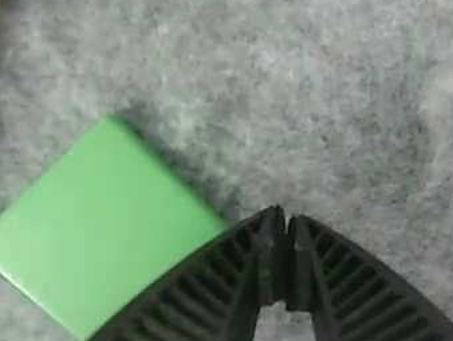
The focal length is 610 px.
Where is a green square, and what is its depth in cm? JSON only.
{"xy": [93, 242], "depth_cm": 11.4}
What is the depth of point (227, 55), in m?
0.126
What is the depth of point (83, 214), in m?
0.113
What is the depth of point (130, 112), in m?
0.125
